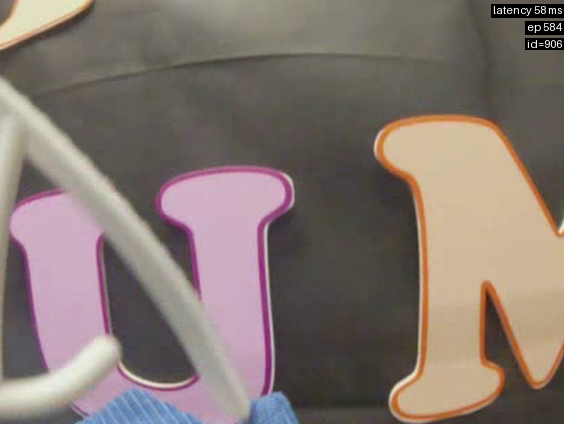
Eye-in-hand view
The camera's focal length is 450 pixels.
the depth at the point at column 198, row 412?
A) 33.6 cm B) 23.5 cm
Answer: A) 33.6 cm
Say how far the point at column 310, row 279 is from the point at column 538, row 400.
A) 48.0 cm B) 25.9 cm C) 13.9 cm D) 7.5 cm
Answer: B) 25.9 cm
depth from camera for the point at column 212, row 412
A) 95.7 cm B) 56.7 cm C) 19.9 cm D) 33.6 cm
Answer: D) 33.6 cm
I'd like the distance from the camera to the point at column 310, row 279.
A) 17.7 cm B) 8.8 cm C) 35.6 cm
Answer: C) 35.6 cm
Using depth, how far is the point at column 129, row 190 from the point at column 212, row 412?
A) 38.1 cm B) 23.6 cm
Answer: B) 23.6 cm
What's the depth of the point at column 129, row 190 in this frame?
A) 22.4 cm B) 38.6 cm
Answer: B) 38.6 cm
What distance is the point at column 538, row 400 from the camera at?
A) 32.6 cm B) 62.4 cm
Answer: A) 32.6 cm
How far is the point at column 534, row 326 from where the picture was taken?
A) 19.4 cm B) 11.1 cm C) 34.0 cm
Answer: C) 34.0 cm
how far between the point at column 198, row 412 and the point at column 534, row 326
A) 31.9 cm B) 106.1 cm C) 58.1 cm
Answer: A) 31.9 cm
